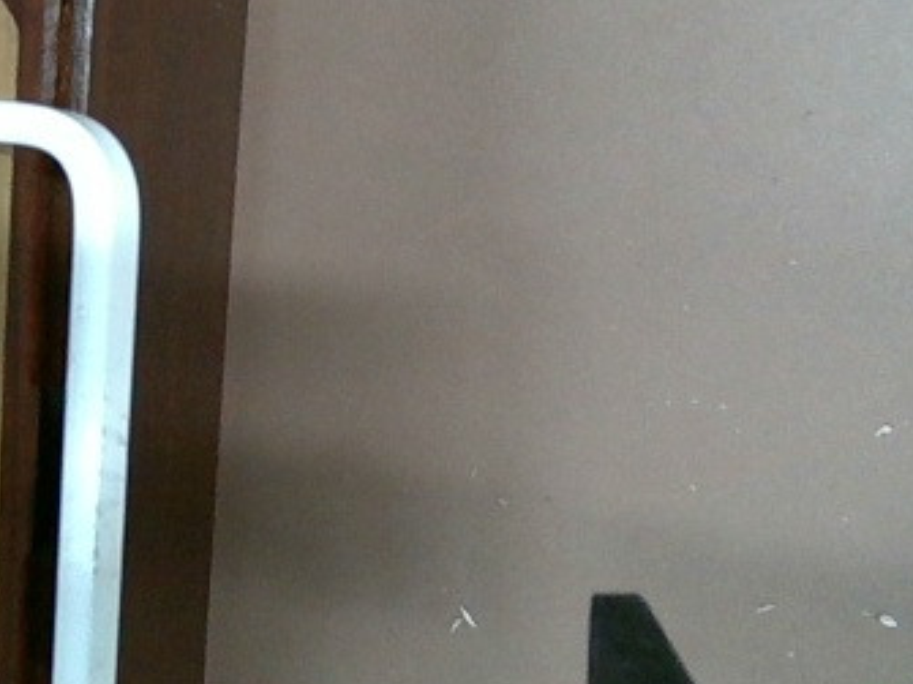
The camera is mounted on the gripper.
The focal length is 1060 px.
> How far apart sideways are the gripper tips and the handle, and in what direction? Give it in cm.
3.2 centimeters left
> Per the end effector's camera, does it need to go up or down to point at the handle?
up
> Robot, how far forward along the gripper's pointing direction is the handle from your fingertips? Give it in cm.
around 2.4 centimeters
